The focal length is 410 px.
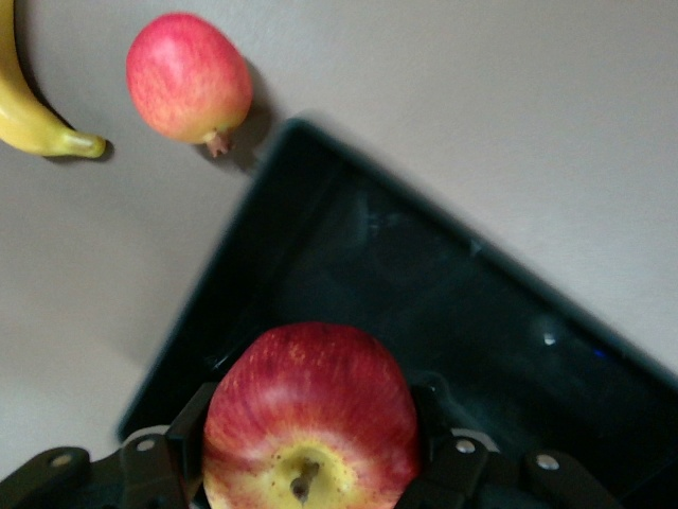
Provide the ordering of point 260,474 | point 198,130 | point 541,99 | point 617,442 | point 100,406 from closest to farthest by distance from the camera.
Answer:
point 260,474, point 198,130, point 541,99, point 617,442, point 100,406

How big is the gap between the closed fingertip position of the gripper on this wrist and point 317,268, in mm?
170

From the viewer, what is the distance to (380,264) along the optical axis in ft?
1.051

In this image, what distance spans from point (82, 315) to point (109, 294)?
3.4cm

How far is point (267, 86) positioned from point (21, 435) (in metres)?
0.392

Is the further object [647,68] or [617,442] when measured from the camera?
[617,442]

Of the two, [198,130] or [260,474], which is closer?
[260,474]

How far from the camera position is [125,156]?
0.323 metres

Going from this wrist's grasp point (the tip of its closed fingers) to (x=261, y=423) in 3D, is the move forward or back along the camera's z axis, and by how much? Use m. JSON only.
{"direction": "back", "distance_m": 0.048}

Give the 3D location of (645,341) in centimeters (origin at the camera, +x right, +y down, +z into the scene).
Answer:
(23.6, 6.4, 31.6)

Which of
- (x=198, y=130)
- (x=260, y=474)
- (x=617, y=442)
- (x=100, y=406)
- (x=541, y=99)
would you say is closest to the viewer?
(x=260, y=474)

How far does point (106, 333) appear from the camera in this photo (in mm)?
355

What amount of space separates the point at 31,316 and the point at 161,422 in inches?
5.86

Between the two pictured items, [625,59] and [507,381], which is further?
[507,381]

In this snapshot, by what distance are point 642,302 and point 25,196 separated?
499 mm

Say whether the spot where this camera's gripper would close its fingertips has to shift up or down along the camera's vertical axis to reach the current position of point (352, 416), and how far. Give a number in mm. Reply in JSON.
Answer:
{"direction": "up", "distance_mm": 18}

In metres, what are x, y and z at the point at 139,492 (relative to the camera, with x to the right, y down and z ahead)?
(-0.043, 0.049, 0.086)

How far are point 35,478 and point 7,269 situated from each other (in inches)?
13.33

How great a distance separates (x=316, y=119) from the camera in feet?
0.998

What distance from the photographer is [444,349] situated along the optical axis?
0.329 metres

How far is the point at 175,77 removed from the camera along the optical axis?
238 mm

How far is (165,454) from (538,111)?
0.996 ft

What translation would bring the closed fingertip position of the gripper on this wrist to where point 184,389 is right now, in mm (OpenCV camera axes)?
(-123, 48, 182)

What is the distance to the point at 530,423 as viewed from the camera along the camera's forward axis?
1.097 ft

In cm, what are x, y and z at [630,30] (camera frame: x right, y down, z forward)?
(19.4, -15.4, 27.5)

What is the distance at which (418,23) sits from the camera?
0.285m

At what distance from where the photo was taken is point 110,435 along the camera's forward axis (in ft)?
1.232
